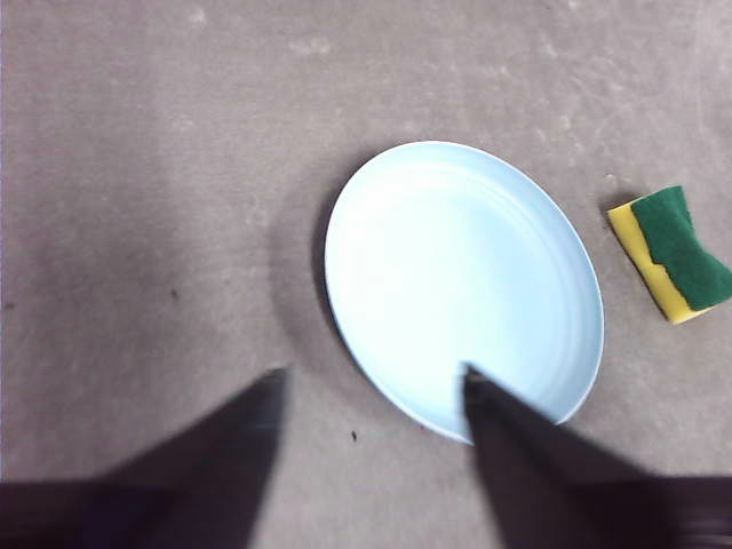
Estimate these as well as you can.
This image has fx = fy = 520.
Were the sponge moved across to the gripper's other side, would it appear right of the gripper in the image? no
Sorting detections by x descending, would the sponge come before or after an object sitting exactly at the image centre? before
